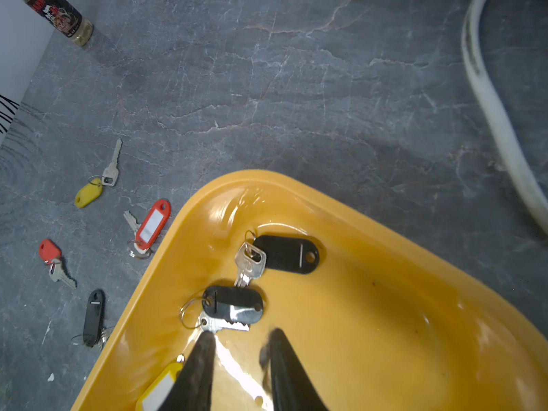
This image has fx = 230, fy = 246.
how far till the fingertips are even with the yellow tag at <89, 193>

18.2 centimeters

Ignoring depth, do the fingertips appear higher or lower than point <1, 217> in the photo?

lower

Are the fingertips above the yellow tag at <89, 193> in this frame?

no

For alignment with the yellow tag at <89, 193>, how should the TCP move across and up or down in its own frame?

18.0 centimeters to the left, 2.2 centimeters down

